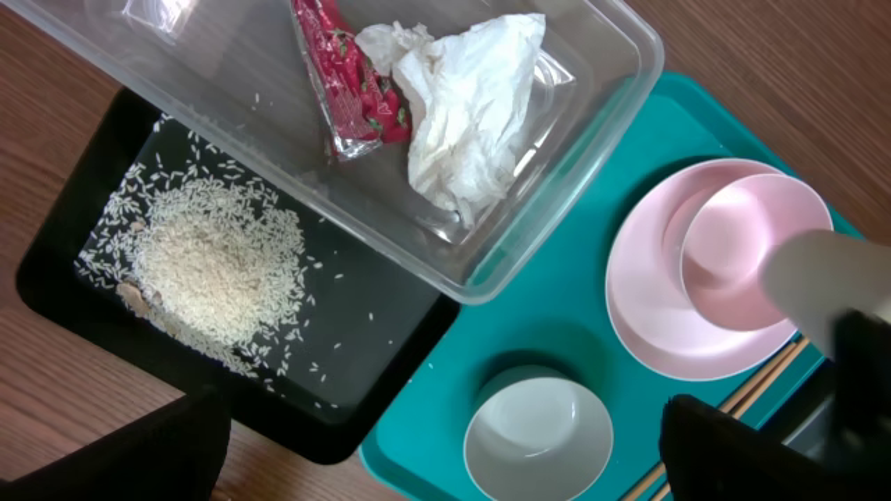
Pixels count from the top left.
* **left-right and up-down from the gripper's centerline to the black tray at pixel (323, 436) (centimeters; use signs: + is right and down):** (-10.6, 23.8)
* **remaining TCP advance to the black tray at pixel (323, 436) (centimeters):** 20.5
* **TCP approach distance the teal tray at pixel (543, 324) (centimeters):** 24.9
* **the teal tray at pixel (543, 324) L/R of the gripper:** right
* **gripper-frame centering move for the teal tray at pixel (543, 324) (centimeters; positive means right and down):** (8.2, 15.4)
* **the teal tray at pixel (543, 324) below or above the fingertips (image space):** above
